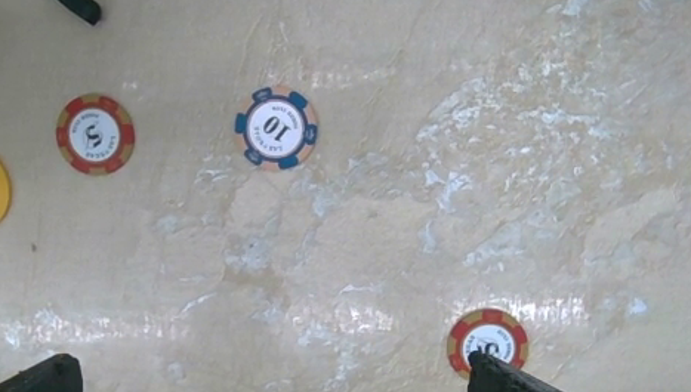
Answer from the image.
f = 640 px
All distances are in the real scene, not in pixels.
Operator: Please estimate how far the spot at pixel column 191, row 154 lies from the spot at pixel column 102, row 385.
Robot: 5.4 in
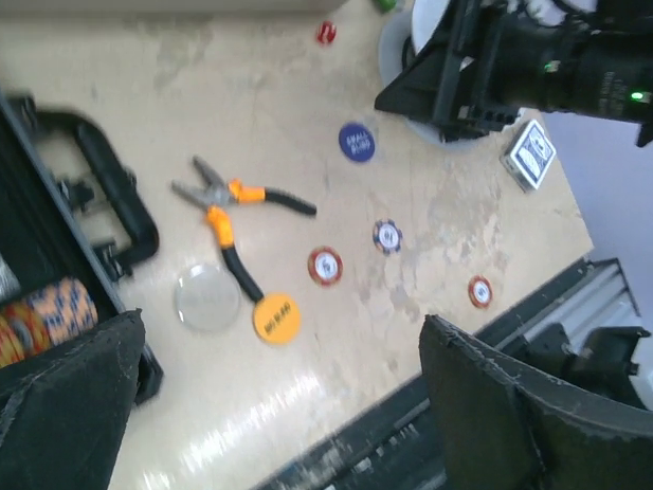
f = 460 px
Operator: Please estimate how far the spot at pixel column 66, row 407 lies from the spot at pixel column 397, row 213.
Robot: 18.3 in
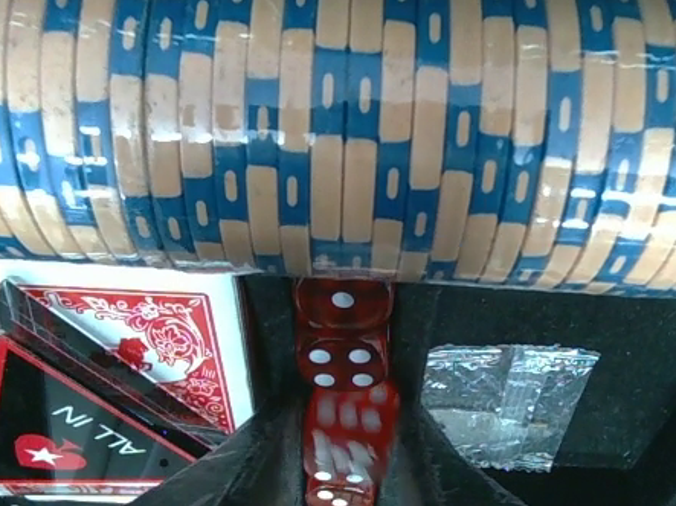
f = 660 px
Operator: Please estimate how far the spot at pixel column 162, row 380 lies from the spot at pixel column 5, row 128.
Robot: 2.9 in
